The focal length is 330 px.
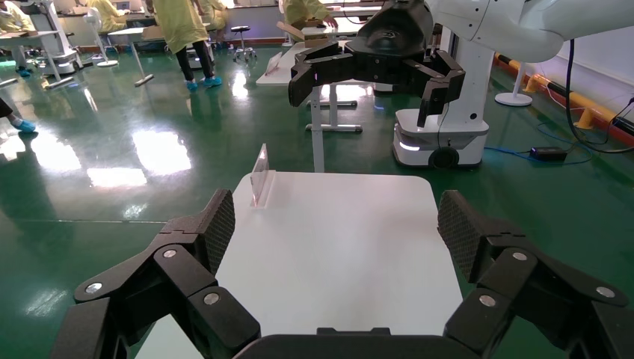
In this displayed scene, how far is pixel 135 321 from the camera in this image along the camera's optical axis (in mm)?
100

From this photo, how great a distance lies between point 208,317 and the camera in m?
0.080

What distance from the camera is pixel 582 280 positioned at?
96 millimetres

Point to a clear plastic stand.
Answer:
(260, 176)

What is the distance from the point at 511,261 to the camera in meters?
0.099

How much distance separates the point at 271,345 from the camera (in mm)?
69

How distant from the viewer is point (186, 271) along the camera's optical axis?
0.317 ft

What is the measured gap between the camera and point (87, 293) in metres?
0.090

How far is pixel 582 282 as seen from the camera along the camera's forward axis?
0.311 ft

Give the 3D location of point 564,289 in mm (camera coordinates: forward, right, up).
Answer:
(98, 75, -32)

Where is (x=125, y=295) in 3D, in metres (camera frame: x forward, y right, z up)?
(0.096, -0.057, -0.033)
